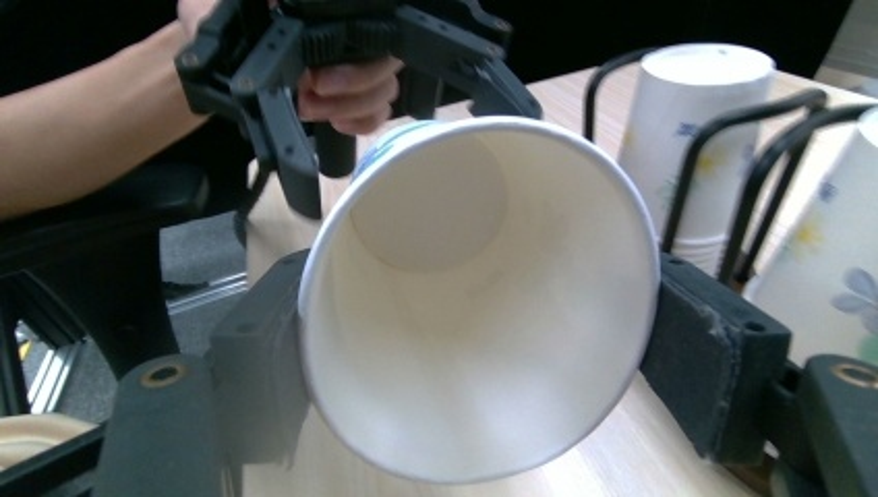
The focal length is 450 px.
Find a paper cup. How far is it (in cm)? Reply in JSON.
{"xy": [479, 278], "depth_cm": 14.4}
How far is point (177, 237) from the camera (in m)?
1.525
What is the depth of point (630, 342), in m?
0.088
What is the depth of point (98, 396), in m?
1.125
